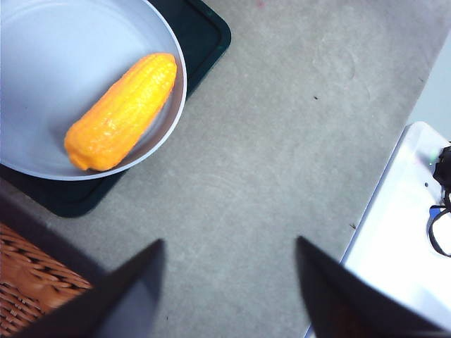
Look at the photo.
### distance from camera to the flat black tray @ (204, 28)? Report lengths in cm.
I'd say 36.5 cm.

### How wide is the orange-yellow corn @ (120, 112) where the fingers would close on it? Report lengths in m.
Around 0.047 m, I'd say.

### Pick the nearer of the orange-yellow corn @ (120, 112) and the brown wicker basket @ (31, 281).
Going with the brown wicker basket.

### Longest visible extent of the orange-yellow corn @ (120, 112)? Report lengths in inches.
It's 5.0 in long.

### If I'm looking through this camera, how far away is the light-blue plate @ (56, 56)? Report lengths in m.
It's roughly 0.310 m from the lens.

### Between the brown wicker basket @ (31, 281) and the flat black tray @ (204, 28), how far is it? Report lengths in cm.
29.8 cm

